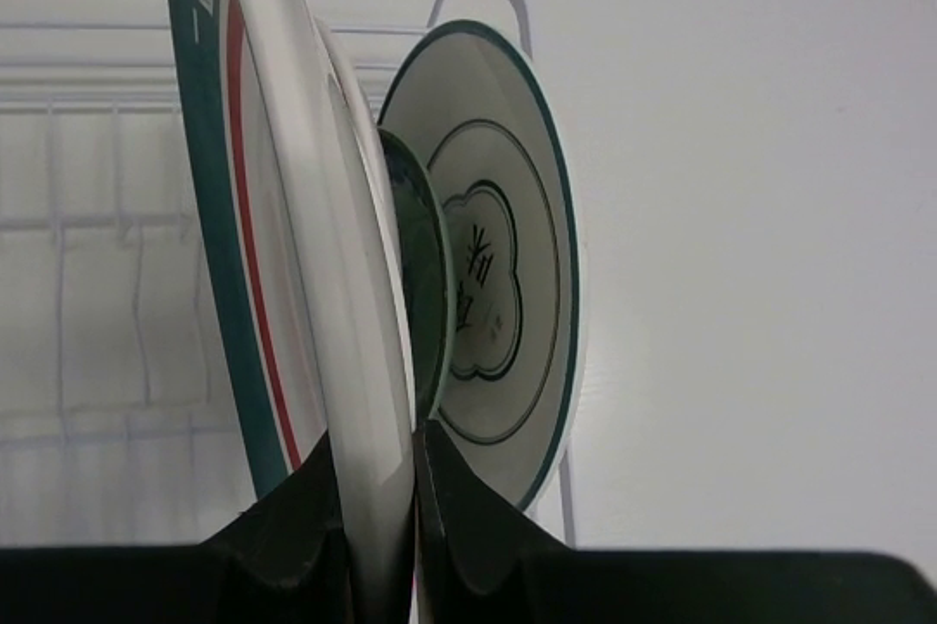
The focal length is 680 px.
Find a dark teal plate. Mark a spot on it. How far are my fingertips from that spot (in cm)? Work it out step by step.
Where the fingertips would meet: pixel (383, 432), depth ≈ 14.9 cm
Dark teal plate: pixel (422, 282), depth ≈ 25.8 cm
Ahead = object depth − fingertip depth = 25.8 − 14.9 = 10.9 cm
Right of the fingertips ≈ 1.3 cm
Down from the fingertips ≈ -4.1 cm
Total distance = √(ahead² + right² + down²) = √(10.9² + 1.3² + (-4.1)²) = 11.7 cm
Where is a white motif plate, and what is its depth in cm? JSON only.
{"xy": [497, 299], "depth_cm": 26.2}
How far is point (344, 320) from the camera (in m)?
0.10
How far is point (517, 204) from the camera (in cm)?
24.3
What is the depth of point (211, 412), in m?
0.36
